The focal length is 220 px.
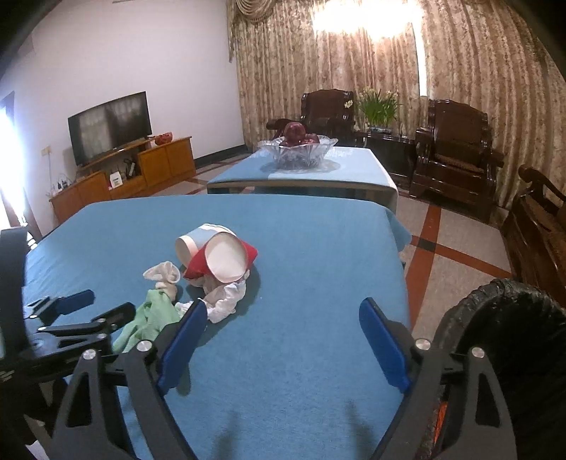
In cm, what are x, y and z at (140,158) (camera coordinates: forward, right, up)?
(215.5, -179.5, 104.1)

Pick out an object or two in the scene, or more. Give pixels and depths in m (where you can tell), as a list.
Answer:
- glass fruit bowl (297, 148)
- red cup (226, 261): 0.216 m
- black bag (513, 335)
- glove (149, 322): 0.184 m
- TV cabinet (134, 170): 2.330 m
- white paper (226, 301): 0.211 m

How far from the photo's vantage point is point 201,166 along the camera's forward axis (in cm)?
327.7

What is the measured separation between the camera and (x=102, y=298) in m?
0.246

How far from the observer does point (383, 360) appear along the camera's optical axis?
7.4 centimetres

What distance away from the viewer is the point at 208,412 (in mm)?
133

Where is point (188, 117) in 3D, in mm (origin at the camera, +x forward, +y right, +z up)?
(2769, -1486, 1939)

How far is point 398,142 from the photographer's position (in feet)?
5.479

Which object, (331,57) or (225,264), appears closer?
(225,264)

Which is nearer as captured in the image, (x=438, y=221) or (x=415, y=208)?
(x=438, y=221)

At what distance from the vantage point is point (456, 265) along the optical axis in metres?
0.900

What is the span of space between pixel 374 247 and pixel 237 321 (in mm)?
220

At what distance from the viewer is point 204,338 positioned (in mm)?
199

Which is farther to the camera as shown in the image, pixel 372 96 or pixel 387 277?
pixel 372 96

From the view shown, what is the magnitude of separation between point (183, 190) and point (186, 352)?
8.574ft

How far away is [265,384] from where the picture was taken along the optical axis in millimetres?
158

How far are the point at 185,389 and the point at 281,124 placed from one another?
2662 mm

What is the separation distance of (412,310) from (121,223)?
105.1 centimetres
